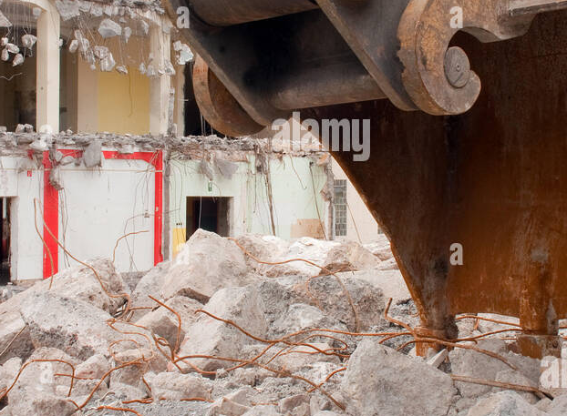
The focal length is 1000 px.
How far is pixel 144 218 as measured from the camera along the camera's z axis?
2273 cm

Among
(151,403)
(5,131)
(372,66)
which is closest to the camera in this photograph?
(372,66)

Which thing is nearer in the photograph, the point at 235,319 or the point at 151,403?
the point at 151,403

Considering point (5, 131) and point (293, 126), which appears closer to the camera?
point (5, 131)

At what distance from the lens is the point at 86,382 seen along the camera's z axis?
511 cm

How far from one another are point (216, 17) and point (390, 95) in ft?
2.15

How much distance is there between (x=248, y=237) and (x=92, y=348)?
5.98 meters

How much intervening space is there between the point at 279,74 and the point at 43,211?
18047 mm

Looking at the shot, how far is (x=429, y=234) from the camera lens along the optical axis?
15.9 ft

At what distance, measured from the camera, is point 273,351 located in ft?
17.9

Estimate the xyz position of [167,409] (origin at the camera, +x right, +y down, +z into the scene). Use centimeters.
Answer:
(-52, 90, 453)

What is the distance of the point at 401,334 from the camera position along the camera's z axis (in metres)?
5.16

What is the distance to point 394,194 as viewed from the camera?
184 inches

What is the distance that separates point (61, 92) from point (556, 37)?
23.8 metres

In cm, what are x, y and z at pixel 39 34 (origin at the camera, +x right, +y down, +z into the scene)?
(-560, -400, 2320)

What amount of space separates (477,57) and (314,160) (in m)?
21.7

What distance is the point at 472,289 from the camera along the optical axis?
15.8 feet

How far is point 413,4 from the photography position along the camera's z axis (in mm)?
2921

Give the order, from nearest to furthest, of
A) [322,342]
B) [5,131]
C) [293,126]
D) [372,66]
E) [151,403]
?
[372,66] → [151,403] → [322,342] → [5,131] → [293,126]

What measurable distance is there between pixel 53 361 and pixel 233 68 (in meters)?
2.48

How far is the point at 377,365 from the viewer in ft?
13.4

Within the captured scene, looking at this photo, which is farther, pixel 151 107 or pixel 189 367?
pixel 151 107

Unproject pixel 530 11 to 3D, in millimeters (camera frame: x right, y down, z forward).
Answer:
(767, -613, 3084)
